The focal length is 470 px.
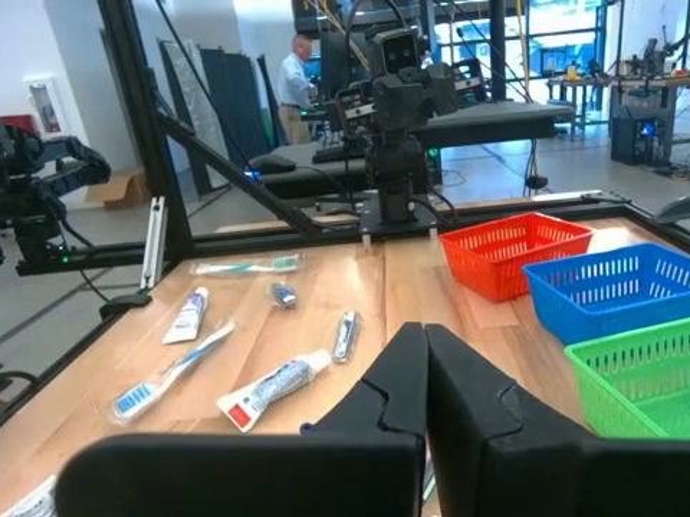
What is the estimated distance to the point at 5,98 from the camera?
3.882 m

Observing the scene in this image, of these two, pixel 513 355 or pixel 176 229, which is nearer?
pixel 513 355

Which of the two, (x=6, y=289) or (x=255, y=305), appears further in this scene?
(x=6, y=289)

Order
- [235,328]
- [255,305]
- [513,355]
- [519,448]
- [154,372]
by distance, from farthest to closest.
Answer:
[255,305] → [235,328] → [154,372] → [513,355] → [519,448]

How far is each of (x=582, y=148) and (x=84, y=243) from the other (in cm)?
546.4

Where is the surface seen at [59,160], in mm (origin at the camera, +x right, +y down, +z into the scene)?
(-476, -165, 826)

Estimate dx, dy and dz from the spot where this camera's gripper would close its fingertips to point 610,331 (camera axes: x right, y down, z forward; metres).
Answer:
(0.193, 0.039, 0.249)

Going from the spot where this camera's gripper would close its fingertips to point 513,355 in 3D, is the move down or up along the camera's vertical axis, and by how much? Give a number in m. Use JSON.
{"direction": "down", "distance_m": 0.068}

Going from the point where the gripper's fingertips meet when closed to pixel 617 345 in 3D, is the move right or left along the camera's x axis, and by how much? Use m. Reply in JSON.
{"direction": "right", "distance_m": 0.171}

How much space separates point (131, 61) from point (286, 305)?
42.3 centimetres

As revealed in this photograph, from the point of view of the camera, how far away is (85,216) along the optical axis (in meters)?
4.329

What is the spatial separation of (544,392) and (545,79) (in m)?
4.717

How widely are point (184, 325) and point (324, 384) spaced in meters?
0.210

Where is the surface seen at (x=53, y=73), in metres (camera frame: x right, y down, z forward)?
(-2.267, -1.448, 3.866)

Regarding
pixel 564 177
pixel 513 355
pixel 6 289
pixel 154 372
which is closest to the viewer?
pixel 513 355

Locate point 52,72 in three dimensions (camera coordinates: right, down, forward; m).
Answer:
(-2.275, -1.457, 3.861)

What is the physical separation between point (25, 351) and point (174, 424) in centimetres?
227.7

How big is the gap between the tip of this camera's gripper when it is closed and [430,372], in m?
0.026

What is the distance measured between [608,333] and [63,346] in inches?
22.78

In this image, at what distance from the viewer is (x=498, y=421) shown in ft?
0.200

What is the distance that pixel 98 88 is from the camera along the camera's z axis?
4.192 meters

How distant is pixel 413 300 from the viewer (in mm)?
538

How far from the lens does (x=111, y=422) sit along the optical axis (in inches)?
15.80

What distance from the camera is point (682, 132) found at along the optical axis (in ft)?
13.624

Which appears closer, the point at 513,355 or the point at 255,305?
the point at 513,355

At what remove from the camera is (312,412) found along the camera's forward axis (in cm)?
37.5

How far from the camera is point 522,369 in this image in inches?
15.19
